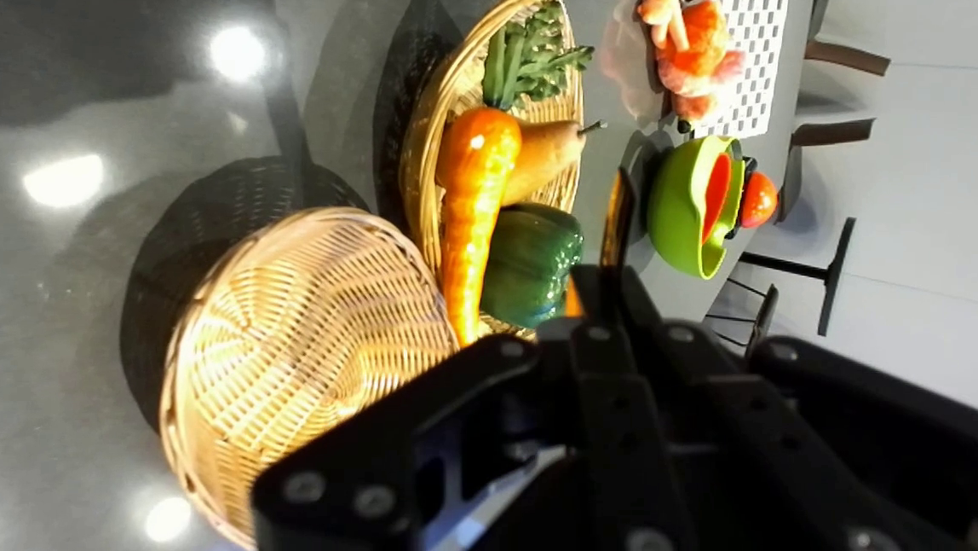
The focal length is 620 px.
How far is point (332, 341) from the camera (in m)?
0.361
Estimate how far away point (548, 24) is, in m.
0.370
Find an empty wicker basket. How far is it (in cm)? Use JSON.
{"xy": [295, 339], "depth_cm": 34.1}
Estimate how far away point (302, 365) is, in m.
0.346
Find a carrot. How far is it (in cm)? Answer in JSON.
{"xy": [474, 201], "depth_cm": 33.9}
